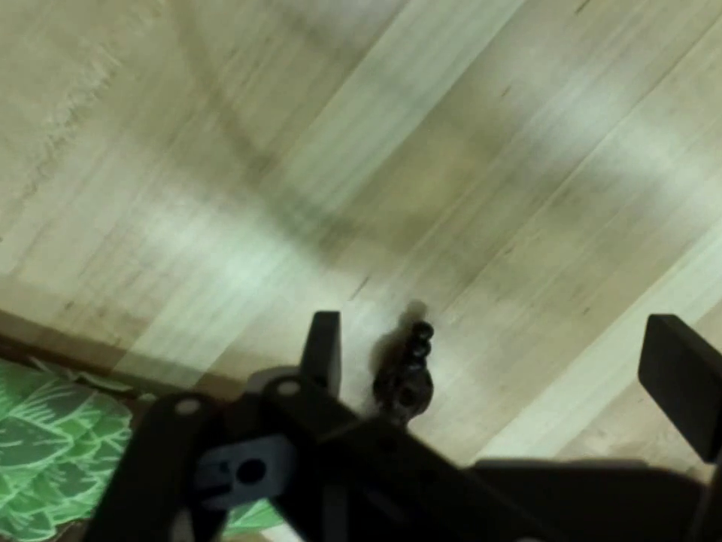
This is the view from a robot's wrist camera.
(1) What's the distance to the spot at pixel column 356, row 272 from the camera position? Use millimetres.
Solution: roughly 194 millimetres
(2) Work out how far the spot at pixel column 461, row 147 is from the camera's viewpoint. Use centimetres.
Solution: roughly 18.1 centimetres
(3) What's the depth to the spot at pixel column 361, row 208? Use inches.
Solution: roughly 7.3 inches
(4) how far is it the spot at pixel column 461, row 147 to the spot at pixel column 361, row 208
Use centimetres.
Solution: roughly 3.9 centimetres
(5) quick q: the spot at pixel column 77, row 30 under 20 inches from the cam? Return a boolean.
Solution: true
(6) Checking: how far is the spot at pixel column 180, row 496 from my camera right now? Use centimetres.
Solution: roughly 8.5 centimetres
